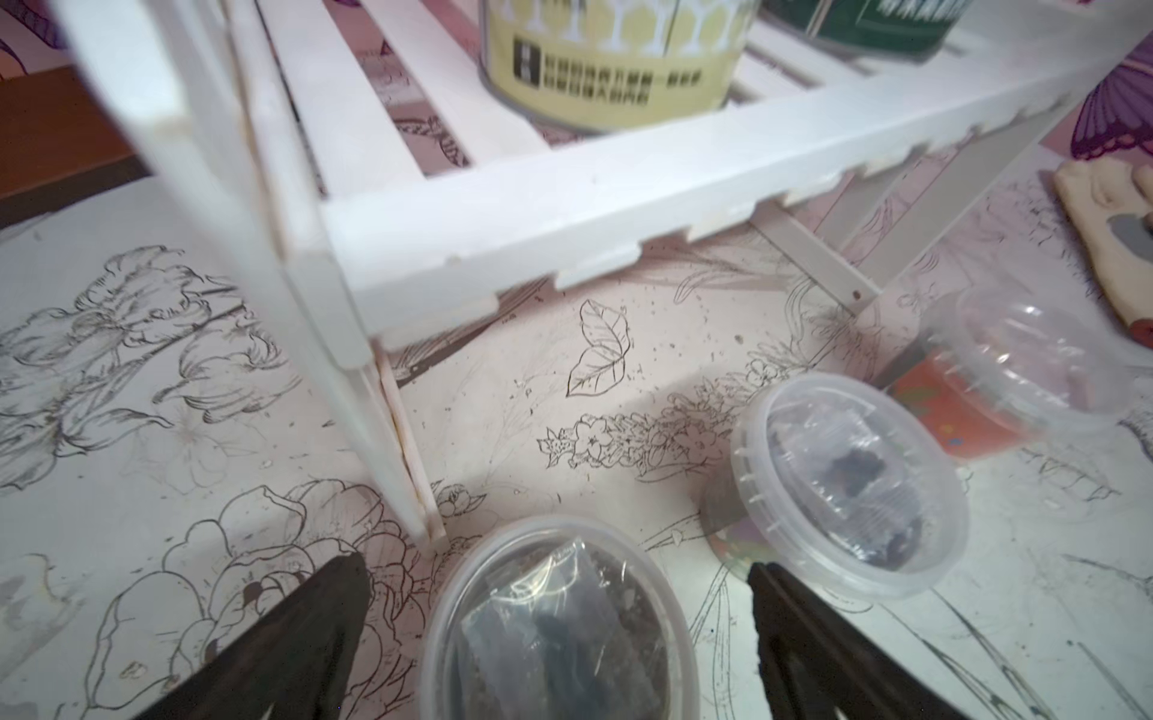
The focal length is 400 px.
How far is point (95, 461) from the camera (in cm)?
17.2
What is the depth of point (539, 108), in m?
0.099
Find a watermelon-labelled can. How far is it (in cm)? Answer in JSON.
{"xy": [598, 66], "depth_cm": 8.9}
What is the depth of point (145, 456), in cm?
17.5
